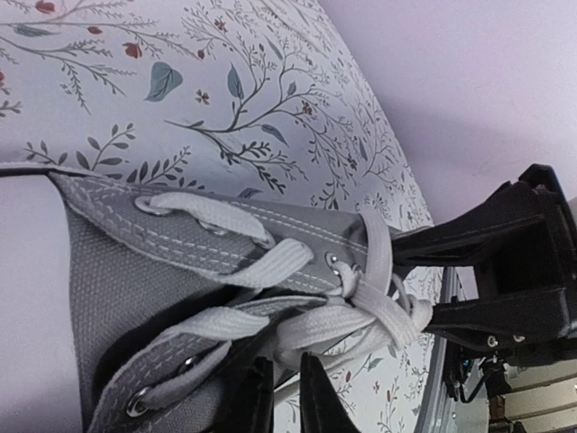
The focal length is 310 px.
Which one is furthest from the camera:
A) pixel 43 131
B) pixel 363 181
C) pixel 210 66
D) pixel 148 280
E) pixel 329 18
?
pixel 329 18

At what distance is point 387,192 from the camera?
36.3 cm

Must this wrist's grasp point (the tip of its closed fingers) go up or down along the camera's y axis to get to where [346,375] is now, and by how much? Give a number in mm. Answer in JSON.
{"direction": "down", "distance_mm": 58}

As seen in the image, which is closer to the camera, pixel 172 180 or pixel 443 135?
pixel 172 180

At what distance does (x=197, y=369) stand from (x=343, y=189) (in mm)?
219

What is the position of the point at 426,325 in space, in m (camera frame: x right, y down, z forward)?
(0.057, 0.045, 0.109)

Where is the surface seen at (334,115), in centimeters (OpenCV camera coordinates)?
(5.1, -10.2, 31.1)

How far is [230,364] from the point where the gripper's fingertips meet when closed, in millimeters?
23

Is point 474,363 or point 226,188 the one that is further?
point 474,363

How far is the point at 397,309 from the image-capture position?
0.098m

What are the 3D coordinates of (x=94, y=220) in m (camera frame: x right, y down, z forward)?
(-0.040, 0.002, 0.056)

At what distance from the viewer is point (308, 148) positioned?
0.242m

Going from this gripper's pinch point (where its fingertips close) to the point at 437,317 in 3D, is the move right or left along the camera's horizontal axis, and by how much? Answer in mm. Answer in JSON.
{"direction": "right", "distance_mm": 62}

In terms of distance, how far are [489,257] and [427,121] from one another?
443 mm

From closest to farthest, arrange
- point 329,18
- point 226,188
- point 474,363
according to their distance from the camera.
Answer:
1. point 226,188
2. point 329,18
3. point 474,363

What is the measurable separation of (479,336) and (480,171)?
0.491m

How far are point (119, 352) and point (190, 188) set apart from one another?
9.5cm

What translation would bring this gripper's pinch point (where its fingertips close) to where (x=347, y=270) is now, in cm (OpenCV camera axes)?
(2.1, -3.1, 1.2)

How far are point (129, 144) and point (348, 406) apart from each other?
0.656ft

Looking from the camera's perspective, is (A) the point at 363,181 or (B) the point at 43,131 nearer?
(B) the point at 43,131

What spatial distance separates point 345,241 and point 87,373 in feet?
0.317

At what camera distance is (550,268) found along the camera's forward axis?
0.334 feet

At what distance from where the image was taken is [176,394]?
0.206ft

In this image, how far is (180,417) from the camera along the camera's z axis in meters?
0.062

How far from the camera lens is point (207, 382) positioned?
0.072 metres

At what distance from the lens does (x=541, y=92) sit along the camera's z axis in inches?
15.41

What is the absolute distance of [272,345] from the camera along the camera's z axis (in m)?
0.091
